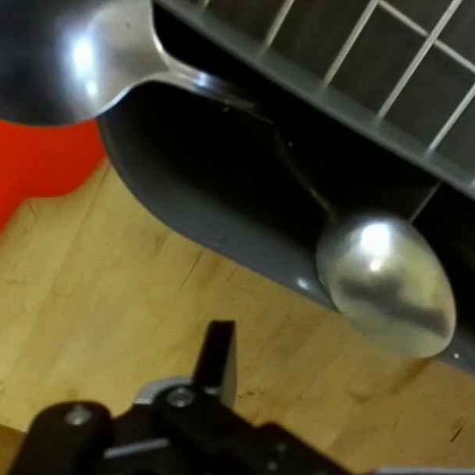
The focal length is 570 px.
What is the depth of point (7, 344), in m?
0.372
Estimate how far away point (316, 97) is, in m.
0.158
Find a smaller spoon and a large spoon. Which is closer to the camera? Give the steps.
Smaller spoon: pixel (388, 288), depth ≈ 16.8 cm
Large spoon: pixel (42, 61), depth ≈ 11.5 cm
Comparison: 11.5 < 16.8
Answer: large spoon
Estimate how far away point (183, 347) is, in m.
0.383
